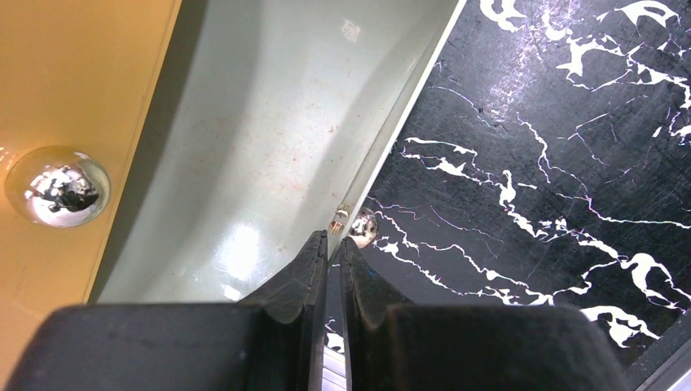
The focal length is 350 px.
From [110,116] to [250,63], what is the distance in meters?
0.094

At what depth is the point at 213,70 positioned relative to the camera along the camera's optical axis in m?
0.189

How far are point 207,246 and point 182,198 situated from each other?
3.3 centimetres

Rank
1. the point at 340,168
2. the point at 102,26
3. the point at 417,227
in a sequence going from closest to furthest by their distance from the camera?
the point at 102,26 < the point at 340,168 < the point at 417,227

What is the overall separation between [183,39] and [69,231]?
0.114 meters

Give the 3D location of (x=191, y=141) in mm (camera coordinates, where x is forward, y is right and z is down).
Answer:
(203, -85, -33)

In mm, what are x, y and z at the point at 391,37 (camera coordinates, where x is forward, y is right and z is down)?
(189, 28, -88)

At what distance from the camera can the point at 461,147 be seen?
0.704 feet

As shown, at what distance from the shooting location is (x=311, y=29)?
182mm

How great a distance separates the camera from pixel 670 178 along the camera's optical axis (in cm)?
20.5

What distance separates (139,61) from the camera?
0.110m

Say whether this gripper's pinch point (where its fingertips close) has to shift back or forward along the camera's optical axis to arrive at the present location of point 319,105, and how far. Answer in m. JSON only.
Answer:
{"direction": "forward", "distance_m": 0.046}

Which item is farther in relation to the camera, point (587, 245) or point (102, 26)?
point (587, 245)

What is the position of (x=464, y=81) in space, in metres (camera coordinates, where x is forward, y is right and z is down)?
(0.204, 0.073, -0.068)

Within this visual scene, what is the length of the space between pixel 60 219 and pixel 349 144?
13.9 centimetres

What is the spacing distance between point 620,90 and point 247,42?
208 mm

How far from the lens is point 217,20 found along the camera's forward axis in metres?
0.178

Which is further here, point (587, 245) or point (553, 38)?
point (587, 245)

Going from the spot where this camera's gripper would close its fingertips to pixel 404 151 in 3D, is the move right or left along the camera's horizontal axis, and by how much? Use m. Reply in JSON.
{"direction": "right", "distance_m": 0.043}

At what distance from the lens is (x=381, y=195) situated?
0.229m

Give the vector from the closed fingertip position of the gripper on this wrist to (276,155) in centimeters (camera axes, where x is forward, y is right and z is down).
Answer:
(5.6, -3.4, -4.3)

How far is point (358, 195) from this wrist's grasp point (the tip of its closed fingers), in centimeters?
4.7

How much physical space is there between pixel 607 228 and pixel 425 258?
0.113m

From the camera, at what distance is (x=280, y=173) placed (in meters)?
0.208

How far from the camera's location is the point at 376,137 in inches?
7.95

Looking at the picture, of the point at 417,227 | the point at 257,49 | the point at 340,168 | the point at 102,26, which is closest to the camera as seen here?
the point at 102,26
